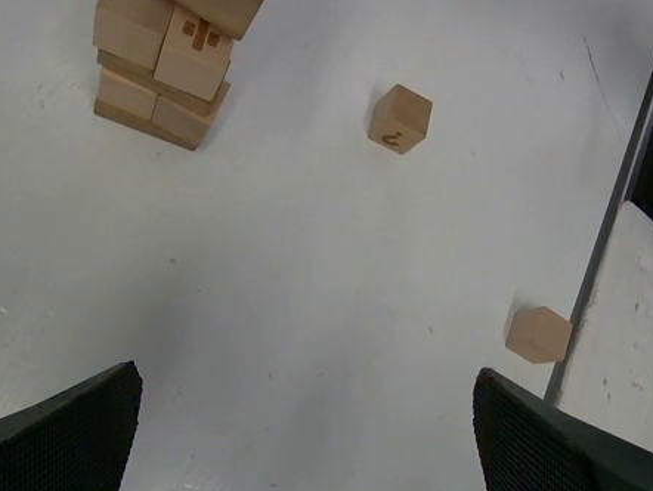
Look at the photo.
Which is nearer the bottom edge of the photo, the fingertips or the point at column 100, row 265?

the fingertips

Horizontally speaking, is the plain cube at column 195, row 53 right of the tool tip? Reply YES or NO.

NO

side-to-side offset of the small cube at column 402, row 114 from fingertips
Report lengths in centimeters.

right 5.3

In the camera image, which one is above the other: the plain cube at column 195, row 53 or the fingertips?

the plain cube at column 195, row 53

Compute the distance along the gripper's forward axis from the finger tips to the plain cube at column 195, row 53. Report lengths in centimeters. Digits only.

17.1

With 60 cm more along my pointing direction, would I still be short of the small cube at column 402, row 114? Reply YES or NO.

NO

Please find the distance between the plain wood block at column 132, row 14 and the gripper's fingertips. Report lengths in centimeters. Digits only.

19.1

